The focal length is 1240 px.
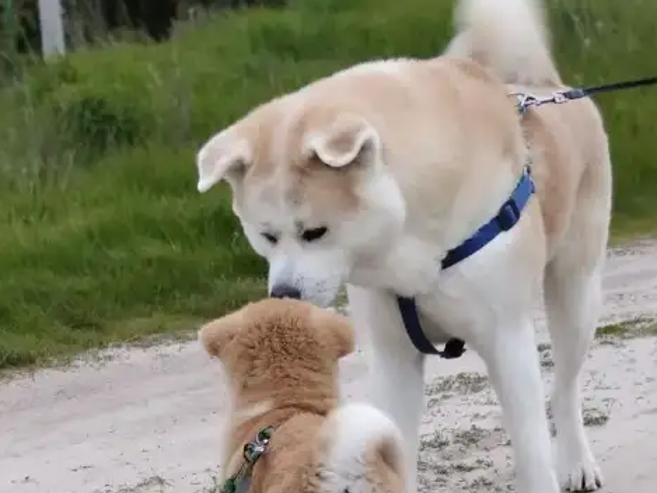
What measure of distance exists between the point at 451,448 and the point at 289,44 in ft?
27.1

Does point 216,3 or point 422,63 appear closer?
point 422,63

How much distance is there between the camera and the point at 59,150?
9.31m

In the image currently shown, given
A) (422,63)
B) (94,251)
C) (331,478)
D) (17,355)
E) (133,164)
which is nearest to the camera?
(331,478)

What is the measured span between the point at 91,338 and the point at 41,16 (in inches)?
280

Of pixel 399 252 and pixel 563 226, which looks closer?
pixel 399 252

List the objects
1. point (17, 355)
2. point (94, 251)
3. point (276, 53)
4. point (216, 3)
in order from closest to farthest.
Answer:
1. point (17, 355)
2. point (94, 251)
3. point (276, 53)
4. point (216, 3)

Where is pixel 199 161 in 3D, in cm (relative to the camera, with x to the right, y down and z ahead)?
(-36, -24, 350)

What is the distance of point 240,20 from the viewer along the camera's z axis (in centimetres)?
1319

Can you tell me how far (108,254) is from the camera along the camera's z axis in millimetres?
7296

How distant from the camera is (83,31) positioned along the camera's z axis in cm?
1425

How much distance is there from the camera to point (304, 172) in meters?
3.23

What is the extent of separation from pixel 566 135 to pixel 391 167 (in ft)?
3.24

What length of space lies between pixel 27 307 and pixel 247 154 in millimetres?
3635

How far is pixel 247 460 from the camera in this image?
9.30 feet

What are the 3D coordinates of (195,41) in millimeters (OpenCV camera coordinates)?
(-1365, -2105, 12728)

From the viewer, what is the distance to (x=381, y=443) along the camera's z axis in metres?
2.66

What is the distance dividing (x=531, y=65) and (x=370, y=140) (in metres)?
1.35

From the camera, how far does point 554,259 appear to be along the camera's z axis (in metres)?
4.22

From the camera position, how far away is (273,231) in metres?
3.31

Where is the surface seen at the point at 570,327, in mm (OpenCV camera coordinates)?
(831, 276, 4251)

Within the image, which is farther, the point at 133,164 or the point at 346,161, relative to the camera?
the point at 133,164

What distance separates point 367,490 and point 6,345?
391 centimetres
